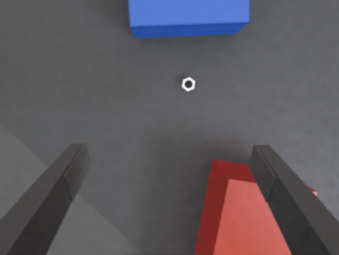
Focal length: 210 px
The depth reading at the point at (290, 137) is 18 centimetres.
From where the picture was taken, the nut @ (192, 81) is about 17 centimetres away.
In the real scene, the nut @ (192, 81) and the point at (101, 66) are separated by 7 centimetres, point to point.
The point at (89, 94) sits 17 centimetres from the camera.
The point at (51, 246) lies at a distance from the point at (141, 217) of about 9 centimetres.
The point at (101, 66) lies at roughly 17 centimetres from the camera.
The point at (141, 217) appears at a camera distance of 19 centimetres.
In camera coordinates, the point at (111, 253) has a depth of 19 centimetres.
